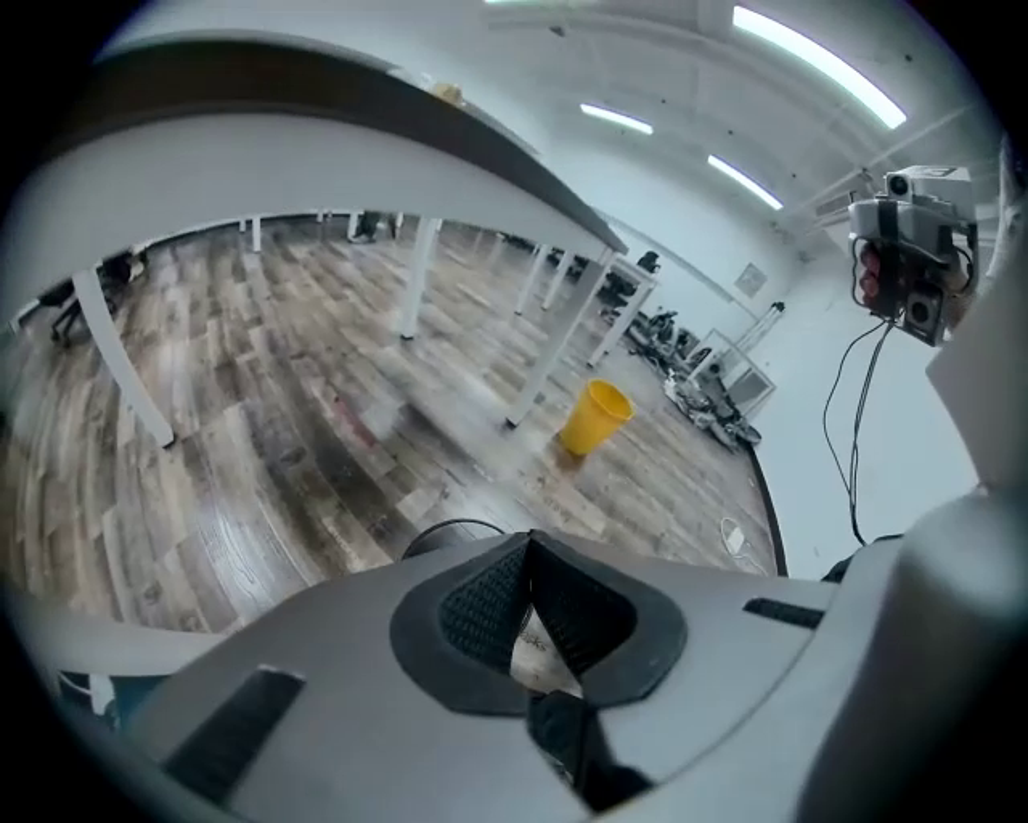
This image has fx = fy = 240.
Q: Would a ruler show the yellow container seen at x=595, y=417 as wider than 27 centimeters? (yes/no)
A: no
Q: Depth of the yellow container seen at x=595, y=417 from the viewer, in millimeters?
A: 926 millimeters
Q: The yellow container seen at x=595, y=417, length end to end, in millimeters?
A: 362 millimeters
